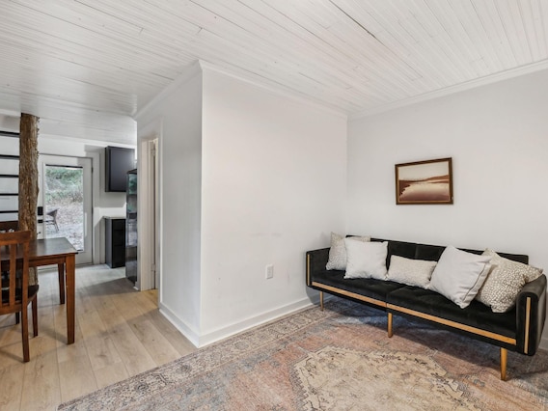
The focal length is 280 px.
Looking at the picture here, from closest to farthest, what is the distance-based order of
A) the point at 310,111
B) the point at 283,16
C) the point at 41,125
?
the point at 283,16, the point at 310,111, the point at 41,125

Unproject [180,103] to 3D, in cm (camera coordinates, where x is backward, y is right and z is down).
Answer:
(-264, -87, -95)

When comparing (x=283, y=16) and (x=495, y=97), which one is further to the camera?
(x=495, y=97)

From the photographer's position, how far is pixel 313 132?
3251 mm

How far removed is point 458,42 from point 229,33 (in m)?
1.64

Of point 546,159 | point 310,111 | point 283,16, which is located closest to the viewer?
point 283,16

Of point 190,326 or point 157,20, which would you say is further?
point 190,326

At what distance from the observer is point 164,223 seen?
9.80ft

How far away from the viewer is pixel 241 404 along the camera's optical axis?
1.67 m

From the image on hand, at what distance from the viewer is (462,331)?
6.68 ft

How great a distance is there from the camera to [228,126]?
2.47 m

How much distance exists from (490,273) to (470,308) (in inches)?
13.3

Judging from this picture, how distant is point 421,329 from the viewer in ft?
8.64

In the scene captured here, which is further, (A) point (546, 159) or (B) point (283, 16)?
(A) point (546, 159)

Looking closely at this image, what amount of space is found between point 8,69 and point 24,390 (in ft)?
8.22

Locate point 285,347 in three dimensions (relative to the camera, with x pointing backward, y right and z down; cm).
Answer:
(-230, 9, 117)

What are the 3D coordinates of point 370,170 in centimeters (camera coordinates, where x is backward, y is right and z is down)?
(-350, 121, -44)

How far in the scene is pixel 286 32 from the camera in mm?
1866

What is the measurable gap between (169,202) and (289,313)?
67.8 inches

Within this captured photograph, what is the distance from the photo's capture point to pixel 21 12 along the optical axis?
1666 millimetres

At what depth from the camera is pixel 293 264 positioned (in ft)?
10.1

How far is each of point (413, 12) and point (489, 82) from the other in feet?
4.78

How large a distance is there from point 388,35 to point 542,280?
2.09m
